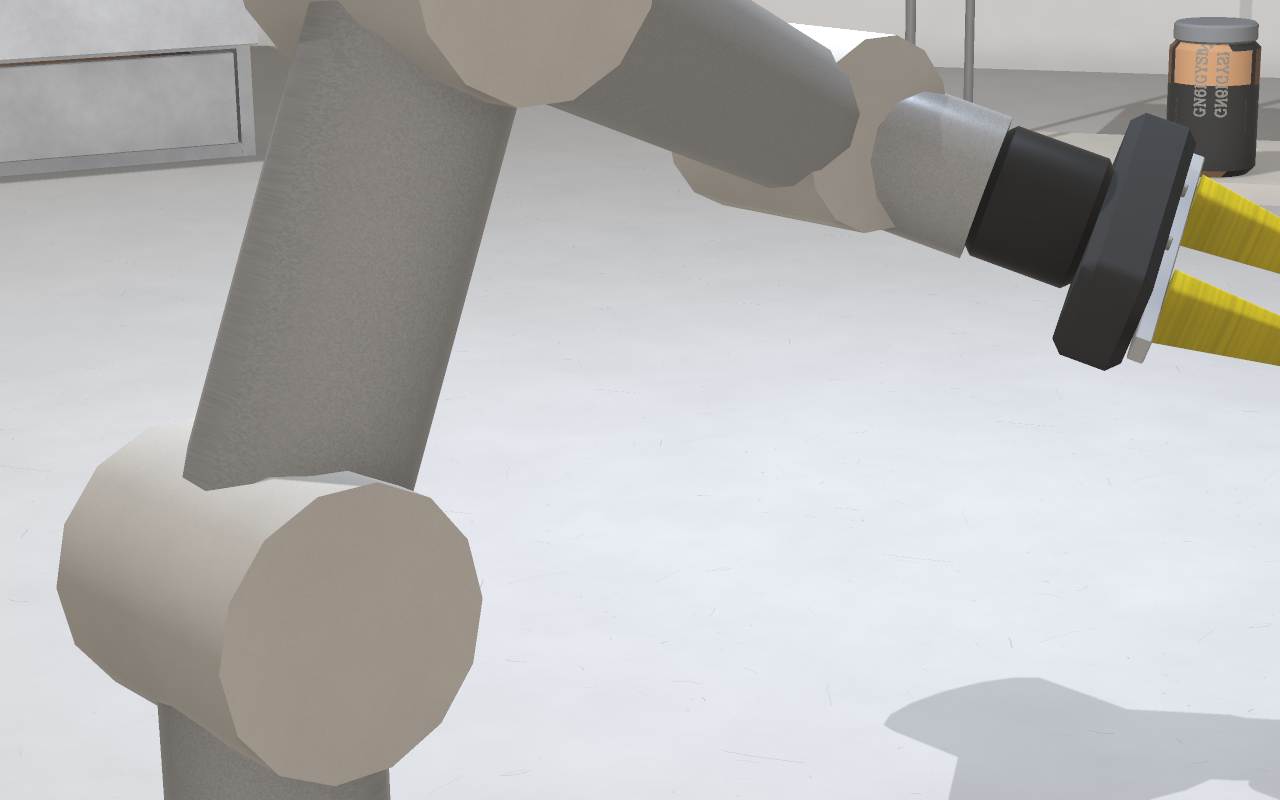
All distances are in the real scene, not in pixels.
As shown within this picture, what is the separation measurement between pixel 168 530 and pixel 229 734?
4.9 cm

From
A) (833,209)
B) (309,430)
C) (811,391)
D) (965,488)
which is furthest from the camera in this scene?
(811,391)

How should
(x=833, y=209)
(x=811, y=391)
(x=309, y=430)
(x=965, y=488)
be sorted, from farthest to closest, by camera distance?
(x=811, y=391) → (x=965, y=488) → (x=833, y=209) → (x=309, y=430)

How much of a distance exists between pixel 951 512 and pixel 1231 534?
5.19 inches

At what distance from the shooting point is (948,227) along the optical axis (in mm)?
879

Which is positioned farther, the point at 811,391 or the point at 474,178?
the point at 811,391

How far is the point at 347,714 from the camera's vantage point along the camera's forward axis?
559mm

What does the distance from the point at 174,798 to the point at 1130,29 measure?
2.262 metres

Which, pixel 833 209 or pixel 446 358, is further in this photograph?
pixel 833 209

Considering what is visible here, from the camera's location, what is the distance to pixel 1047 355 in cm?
148.2

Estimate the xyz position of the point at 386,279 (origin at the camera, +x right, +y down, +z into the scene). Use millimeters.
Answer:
(-58, -27, 558)

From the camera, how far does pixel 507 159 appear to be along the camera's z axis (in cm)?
220.3

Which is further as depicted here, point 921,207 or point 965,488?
point 965,488

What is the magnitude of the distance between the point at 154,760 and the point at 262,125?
1.576m

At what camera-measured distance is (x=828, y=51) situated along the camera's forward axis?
2.811 feet

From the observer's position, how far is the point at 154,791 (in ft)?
2.894

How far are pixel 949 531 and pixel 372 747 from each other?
62.7 centimetres

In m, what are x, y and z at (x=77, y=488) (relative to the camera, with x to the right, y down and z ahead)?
(-0.285, 0.045, 1.244)

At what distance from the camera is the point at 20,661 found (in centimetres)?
101.0

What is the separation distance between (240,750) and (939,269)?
1217 millimetres

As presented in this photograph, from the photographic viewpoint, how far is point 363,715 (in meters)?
0.562

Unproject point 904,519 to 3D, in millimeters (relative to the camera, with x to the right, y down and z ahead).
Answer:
(127, 57, 1176)

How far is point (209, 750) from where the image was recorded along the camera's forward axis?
56.8 cm
